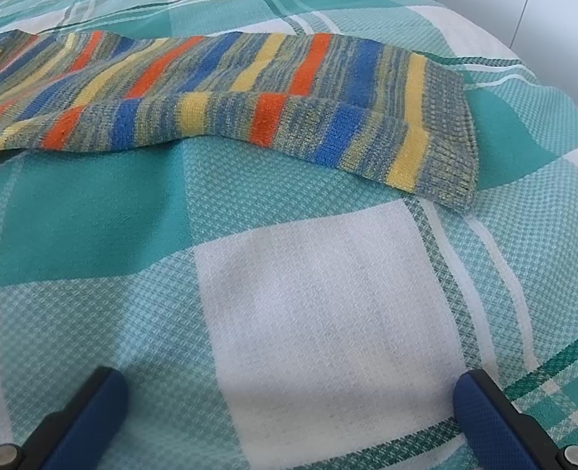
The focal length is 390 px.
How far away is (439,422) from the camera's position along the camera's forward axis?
0.093m

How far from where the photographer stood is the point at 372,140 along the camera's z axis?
14.1cm

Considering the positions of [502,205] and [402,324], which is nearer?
[402,324]

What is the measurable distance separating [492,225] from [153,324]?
11.8 cm

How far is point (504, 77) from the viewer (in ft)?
0.659

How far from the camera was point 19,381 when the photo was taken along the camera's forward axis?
0.265 feet

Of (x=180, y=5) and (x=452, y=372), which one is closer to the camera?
(x=452, y=372)

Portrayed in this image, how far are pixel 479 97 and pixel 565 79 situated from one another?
3.146 feet

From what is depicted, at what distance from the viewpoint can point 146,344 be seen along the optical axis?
9.3 centimetres

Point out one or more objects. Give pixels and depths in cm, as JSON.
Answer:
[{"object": "striped knitted sweater", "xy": [222, 95], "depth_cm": 14.3}]

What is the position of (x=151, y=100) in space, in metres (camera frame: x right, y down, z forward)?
(-0.055, -0.055, 0.145)

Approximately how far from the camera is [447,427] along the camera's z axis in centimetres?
9.3

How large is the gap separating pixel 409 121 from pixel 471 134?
31mm

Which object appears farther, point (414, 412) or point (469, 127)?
point (469, 127)

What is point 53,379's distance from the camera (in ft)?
0.275

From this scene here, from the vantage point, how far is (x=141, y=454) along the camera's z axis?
0.270 ft

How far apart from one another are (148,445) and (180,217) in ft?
0.231

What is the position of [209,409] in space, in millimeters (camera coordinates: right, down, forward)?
(-20, 42, 87)
